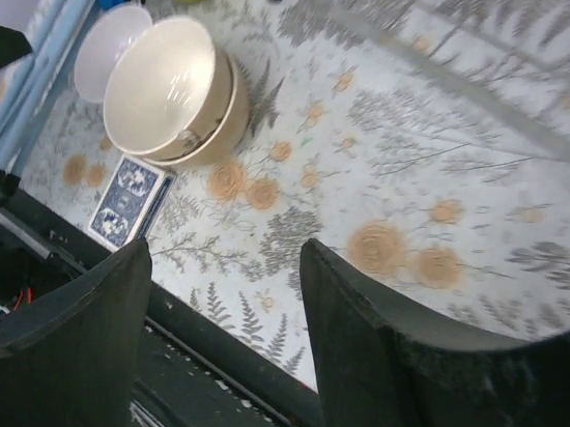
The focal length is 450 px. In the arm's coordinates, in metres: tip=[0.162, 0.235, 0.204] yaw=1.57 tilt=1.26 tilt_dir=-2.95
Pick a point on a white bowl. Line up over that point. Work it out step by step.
White bowl: at (168, 89)
Spot straight below the gripper: (379, 299)
Error right in the image: about -0.154 m
Error up in the image: about 0.191 m
Image right, in the arm's axes = (cos(yaw), sin(yaw)) = (cos(1.57), sin(1.57)) = (0.001, 1.000)
Image up, in the arm's axes = (-sin(yaw), cos(yaw)) = (-1.000, 0.001)
Move = error right * image right + error up * image up = -0.154 * (0.001, 1.000) + 0.191 * (-1.000, 0.001) = (-0.191, -0.154) m
Target = tip + move = (0.162, 0.235) + (-0.191, -0.154) = (-0.029, 0.081) m
Length of the move = sqrt((-0.191)^2 + (-0.154)^2) = 0.245 m
Lined up already (within 0.02 m)? 0.245 >= 0.02, so no
